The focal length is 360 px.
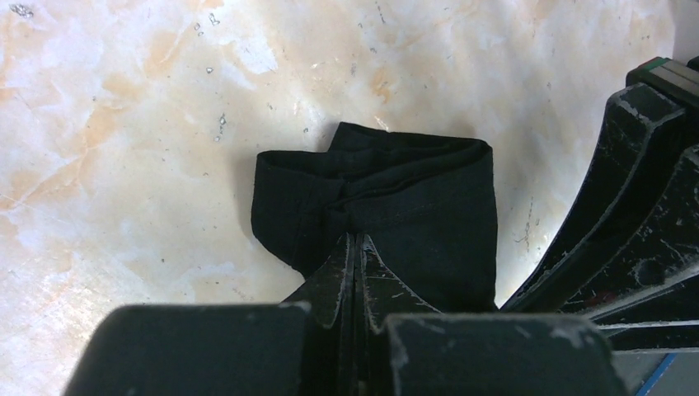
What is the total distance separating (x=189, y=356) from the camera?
0.033 m

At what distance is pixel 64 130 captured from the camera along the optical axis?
122 millimetres

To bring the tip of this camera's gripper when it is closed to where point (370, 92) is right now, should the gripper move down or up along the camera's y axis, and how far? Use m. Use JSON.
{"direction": "up", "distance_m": 0.067}

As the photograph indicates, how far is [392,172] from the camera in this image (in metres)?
0.158

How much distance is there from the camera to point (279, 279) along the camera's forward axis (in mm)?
155

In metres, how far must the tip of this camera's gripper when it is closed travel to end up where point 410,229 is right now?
0.028

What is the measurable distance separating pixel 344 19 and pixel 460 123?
0.246 ft

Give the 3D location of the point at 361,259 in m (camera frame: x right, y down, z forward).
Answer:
(0.002, 0.020, 0.117)

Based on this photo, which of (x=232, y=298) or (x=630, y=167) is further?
(x=232, y=298)

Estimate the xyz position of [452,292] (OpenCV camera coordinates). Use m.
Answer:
(0.047, 0.045, 0.171)

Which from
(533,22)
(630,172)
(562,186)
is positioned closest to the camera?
(630,172)

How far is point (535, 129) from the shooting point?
19.9 centimetres

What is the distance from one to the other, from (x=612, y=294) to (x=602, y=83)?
0.495 feet

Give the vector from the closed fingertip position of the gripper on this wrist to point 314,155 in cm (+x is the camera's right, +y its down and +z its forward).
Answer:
(-1.7, -3.7, 0.0)

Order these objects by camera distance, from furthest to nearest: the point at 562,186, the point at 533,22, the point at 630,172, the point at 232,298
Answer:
the point at 562,186 > the point at 533,22 > the point at 232,298 > the point at 630,172

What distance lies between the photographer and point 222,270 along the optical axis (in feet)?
0.478

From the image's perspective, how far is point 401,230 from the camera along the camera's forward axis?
0.159 metres

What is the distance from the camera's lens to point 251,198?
14.7cm

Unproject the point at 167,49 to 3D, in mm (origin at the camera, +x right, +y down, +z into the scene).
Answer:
(-70, -55, 131)

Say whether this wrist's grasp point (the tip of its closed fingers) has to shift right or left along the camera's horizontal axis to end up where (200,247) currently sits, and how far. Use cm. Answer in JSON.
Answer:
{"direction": "left", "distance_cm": 6.2}

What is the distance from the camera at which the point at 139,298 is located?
13.5 cm

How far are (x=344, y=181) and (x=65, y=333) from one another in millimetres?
118

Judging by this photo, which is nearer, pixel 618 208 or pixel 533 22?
pixel 618 208

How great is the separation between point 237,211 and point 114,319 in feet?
0.370

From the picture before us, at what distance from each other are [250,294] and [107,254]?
5.5 centimetres

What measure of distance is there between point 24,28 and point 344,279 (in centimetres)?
13.2

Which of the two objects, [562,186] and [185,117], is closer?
[185,117]
